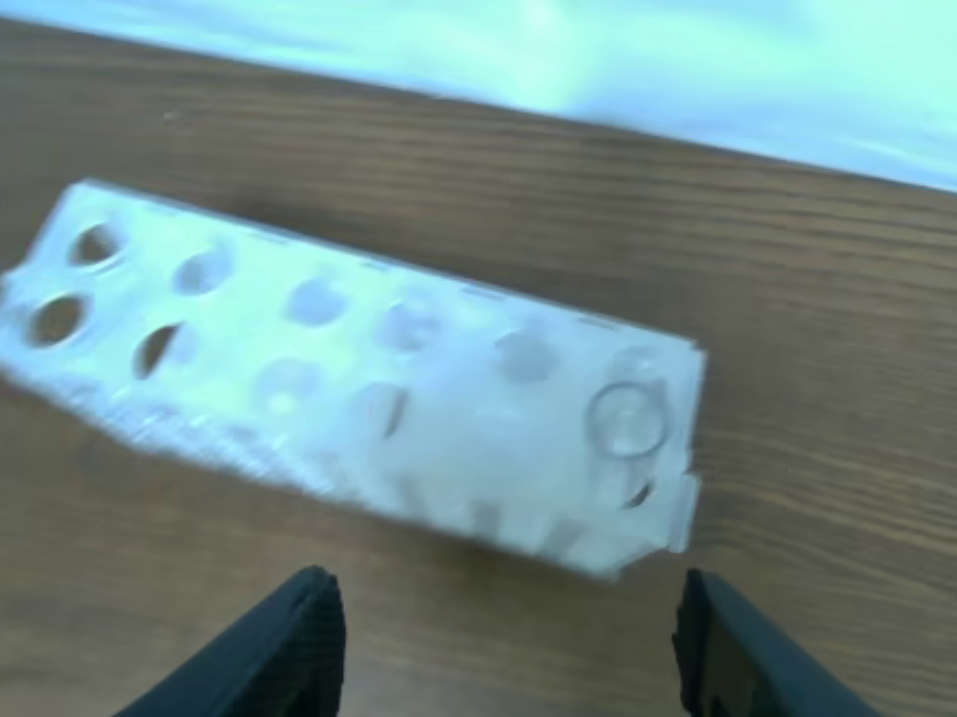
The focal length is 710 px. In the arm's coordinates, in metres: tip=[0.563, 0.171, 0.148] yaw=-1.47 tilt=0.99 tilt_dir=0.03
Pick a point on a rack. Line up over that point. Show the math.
Rack: at (251, 370)
Where the gripper would land: (493, 649)
Gap right in the picture ≈ -0.067 m
Gap up in the picture ≈ 0.062 m
Picture right, in the arm's axes = (cos(yaw), sin(yaw)) = (cos(-1.47), sin(-1.47)) = (0.101, -0.995)
Picture up, in the arm's axes = (-sin(yaw), cos(yaw)) = (0.995, 0.101)
Move = gap right × picture right + gap up × picture up = -0.067 × (0.101, -0.995) + 0.062 × (0.995, 0.101) = (0.055, 0.073) m
New position = tip + move = (0.563, 0.171) + (0.055, 0.073) = (0.618, 0.244) m
Length of the move = √(0.055² + 0.073²) = 0.091 m
Lined up before moving (within 0.02 m)? 0.091 ≥ 0.02, so no
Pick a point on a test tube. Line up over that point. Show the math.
Test tube: at (629, 417)
Where the gripper would land: (493, 649)
Gap right in the picture ≈ 0.031 m
Gap up in the picture ≈ 0.054 m
Picture right, in the arm's axes = (cos(yaw), sin(yaw)) = (cos(-1.47), sin(-1.47)) = (0.101, -0.995)
Picture up, in the arm's axes = (-sin(yaw), cos(yaw)) = (0.995, 0.101)
Move = gap right × picture right + gap up × picture up = 0.031 × (0.101, -0.995) + 0.054 × (0.995, 0.101) = (0.057, -0.025) m
New position = tip + move = (0.563, 0.171) + (0.057, -0.025) = (0.620, 0.146) m
Length of the move = √(0.057² + (-0.025)²) = 0.062 m
Lined up before moving (within 0.02 m)? 0.062 ≥ 0.02, so no
